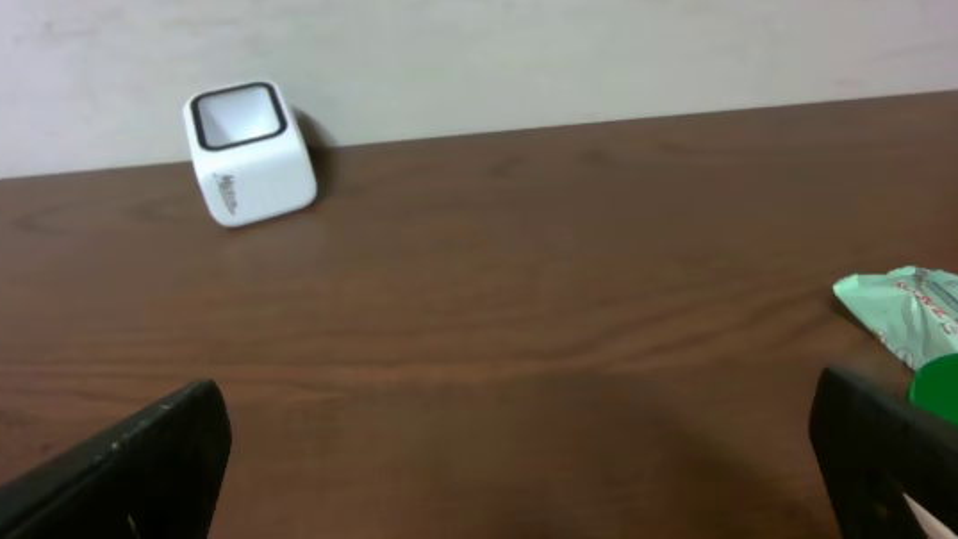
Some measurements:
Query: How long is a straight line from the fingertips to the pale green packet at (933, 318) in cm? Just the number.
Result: 29.7
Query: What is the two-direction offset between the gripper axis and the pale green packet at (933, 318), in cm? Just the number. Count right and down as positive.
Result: [21.7, 10.0]
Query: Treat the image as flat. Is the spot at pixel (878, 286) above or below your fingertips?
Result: above
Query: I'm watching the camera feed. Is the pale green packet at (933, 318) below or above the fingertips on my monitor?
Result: above
